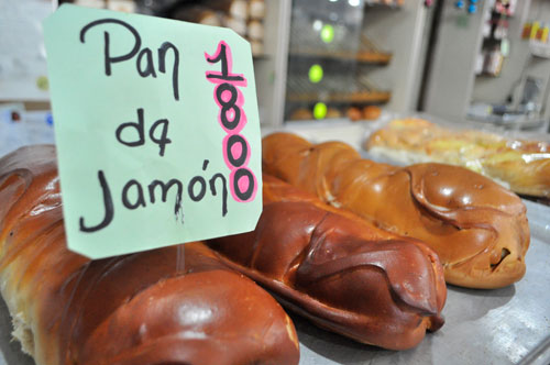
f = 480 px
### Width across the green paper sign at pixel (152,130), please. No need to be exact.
4 in

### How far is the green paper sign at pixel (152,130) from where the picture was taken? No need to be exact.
8 in

